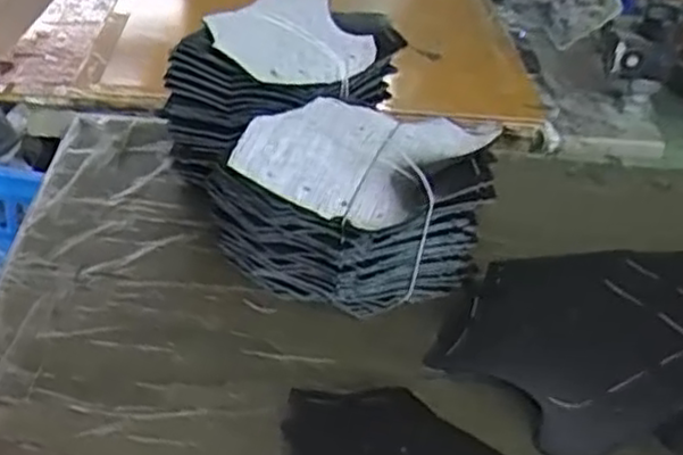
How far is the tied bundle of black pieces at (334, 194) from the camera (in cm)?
47.7
